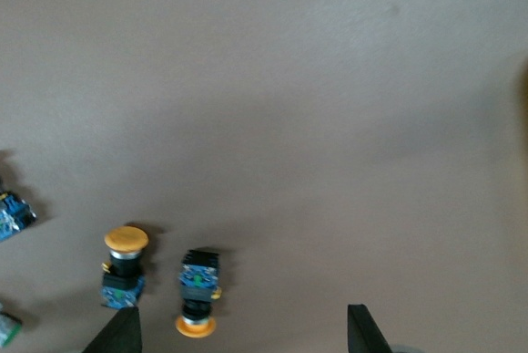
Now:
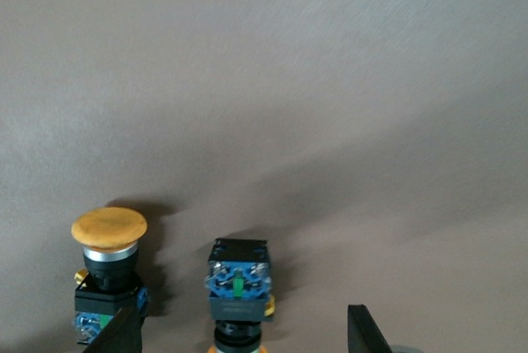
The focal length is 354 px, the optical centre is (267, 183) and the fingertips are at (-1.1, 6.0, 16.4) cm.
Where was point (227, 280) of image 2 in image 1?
[192, 276]
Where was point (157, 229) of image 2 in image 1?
[153, 241]
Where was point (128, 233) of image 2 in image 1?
[137, 244]
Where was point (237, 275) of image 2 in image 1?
[197, 273]
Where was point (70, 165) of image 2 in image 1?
[106, 200]
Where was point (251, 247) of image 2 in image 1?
[208, 257]
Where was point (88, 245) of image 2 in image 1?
[113, 249]
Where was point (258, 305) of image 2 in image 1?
[209, 292]
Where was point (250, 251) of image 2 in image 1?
[207, 259]
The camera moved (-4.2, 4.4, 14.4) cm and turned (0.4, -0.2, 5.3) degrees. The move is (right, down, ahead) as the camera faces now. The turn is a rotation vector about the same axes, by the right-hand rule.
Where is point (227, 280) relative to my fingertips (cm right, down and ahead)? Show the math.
Same point in image 1: (192, 276)
Lens distortion: small, but the parallax is too slight for a reliable depth
Depth ≈ 19.9 cm
Right of the camera = (x − centre x) × depth ÷ focal length = (227 − 267) × 19.9 ÷ 354 = -2.2 cm
Down from the camera = (y − centre y) × depth ÷ focal length = (280 − 183) × 19.9 ÷ 354 = 5.5 cm
From the fingertips = (right, down, depth) − fingertips = (-2.2, 5.5, 19.9) − (-1.1, 6.0, 16.4) = (-1.1, -0.5, 3.5) cm
Would the fingertips close on that exact spot? no
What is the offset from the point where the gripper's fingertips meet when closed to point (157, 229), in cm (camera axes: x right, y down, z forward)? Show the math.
Same point in image 1: (153, 241)
Lens distortion: small
With the camera's turn undone = (153, 241) rotated by (-0.4, 0.2, -5.3) degrees = (160, 254)
Parallax in y = 254 − 229 = 25 px
Pixels from centre = 254 − 183 = 71 px
Depth = (focal length × move down − pixels from centre × move ahead) ÷ parallax = (354 × 4.4 − 71 × 14.4) ÷ 25 = (1557.6 − 1022.4) ÷ 25 = 535.2 ÷ 25 = 21.4 cm
Right of the camera = (x − centre x) × depth ÷ focal length = (157 − 267) × 21.4 ÷ 354 = -6.6 cm
Down from the camera = (y − centre y) × depth ÷ focal length = (229 − 183) × 21.4 ÷ 354 = 2.8 cm
From the fingertips = (right, down, depth) − fingertips = (-6.6, 2.8, 21.4) − (-1.1, 6.0, 16.4) = (-5.5, -3.2, 5.0) cm
Would the fingertips close on that exact spot? no
